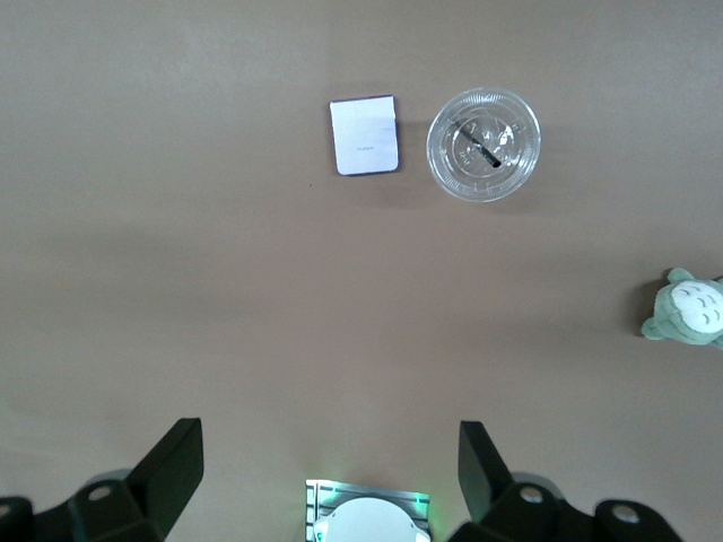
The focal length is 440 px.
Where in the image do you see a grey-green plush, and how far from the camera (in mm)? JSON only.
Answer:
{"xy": [687, 312], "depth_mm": 487}

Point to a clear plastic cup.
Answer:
(484, 143)

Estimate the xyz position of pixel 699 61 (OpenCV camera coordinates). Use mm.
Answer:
(362, -228, 468)

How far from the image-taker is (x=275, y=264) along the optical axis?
1.947ft

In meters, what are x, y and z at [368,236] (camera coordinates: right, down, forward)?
(0.006, -0.047, 0.568)

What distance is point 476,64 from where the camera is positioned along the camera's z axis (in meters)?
0.49

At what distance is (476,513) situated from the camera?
12.6 centimetres

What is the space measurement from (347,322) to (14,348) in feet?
1.77

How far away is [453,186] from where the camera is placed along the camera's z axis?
39.8 cm

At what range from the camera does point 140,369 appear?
0.67m

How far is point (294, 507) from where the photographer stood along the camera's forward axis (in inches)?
28.39

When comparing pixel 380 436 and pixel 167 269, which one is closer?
pixel 167 269

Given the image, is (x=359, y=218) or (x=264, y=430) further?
(x=264, y=430)

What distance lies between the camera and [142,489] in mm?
112

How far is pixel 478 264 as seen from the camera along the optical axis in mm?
563

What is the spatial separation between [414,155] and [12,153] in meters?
0.54

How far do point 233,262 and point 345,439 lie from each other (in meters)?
0.32

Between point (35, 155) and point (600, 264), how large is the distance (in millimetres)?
755

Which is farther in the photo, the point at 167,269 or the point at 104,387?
the point at 104,387
